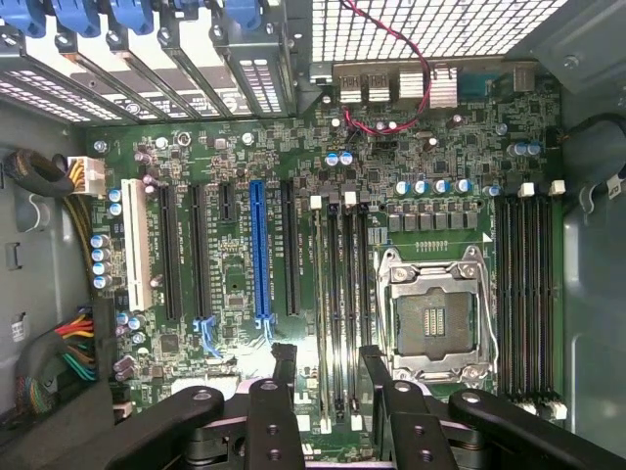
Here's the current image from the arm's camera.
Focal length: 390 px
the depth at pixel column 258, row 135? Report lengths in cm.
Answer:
26cm
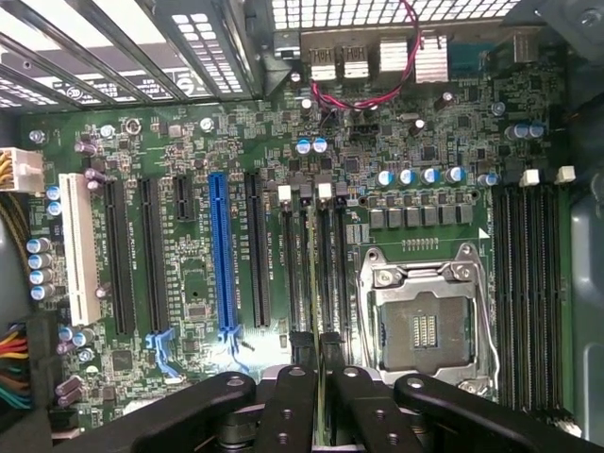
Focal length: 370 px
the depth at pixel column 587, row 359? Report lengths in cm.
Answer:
22cm
